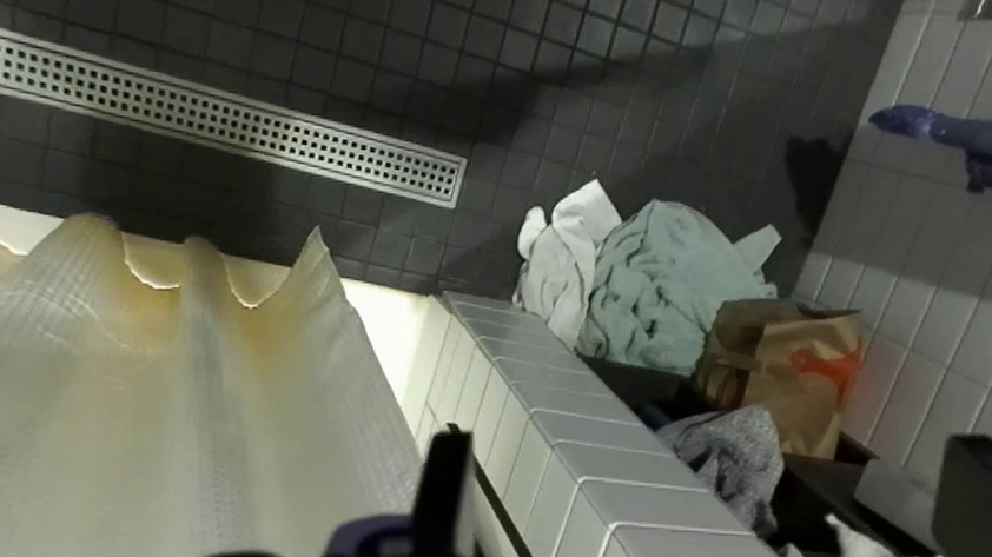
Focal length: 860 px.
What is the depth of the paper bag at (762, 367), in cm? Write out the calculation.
Actual size ≈ 22.6 cm
Edges: (703, 351), (846, 390)
Size in pixels = sqrt((846 - 703)^2 + (390 - 351)^2) = 148 px
Depth = focal length * actual size / size in pixels = 860 * 22.6 / 148 = 131.3 cm
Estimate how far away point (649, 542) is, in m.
0.697
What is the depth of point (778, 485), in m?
1.081
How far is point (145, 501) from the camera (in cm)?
58.4
